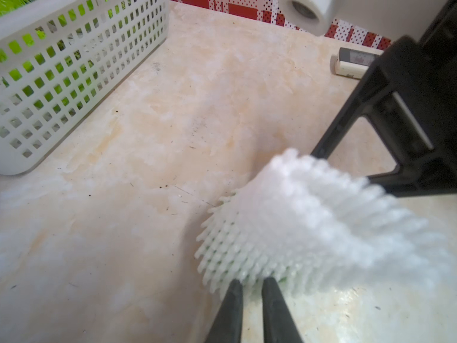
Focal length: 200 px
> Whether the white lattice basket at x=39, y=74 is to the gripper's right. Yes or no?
No.
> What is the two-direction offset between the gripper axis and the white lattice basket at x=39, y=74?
Move 17.0cm to the left and 8.3cm up.
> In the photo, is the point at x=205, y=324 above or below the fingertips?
In the photo, the point at x=205, y=324 is below the fingertips.
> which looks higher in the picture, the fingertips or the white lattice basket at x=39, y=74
The white lattice basket at x=39, y=74 is higher in the picture.
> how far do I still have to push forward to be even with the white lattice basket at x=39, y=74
11.4cm from the fingertips.
